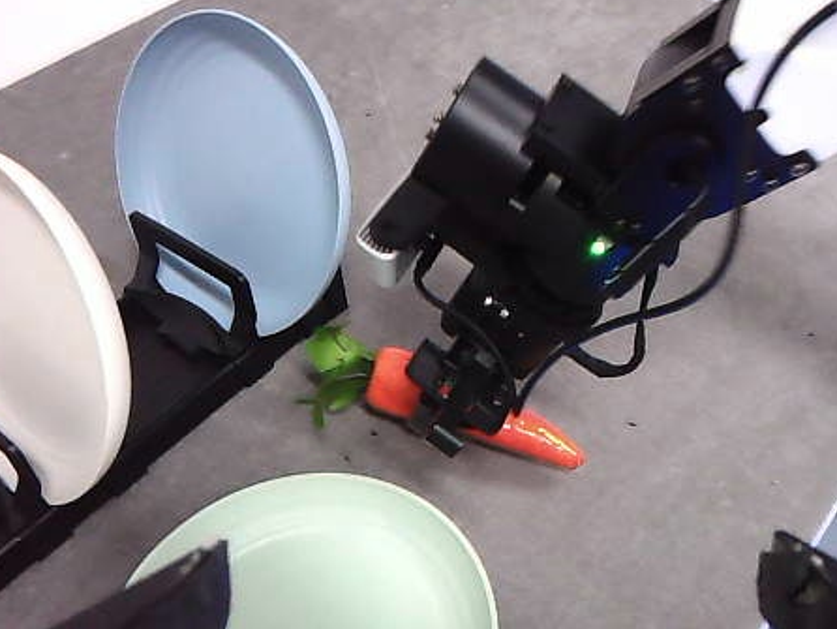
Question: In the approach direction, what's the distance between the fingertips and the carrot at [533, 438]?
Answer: Close to 35.6 cm.

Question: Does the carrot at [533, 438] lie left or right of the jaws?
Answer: Should be right.

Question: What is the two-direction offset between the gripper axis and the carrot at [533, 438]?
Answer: Move 2.0 cm to the right and 13.4 cm down.

